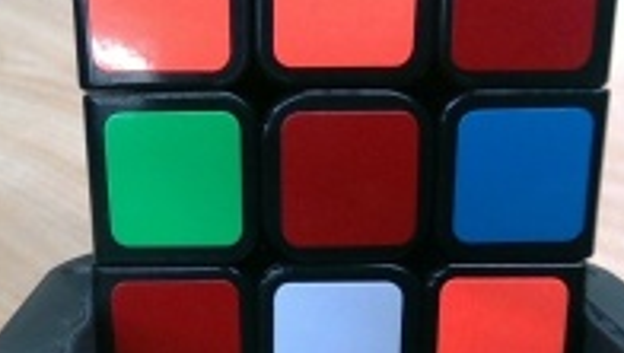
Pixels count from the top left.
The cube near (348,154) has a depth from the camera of 78 mm.
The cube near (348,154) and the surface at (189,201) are 19 mm apart.
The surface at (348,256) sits 79 mm from the camera.
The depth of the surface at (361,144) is 77 mm.
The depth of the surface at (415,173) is 78 mm.
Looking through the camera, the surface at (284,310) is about 79 mm away.
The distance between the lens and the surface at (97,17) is 75 mm.
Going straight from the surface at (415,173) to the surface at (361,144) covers 7 mm.
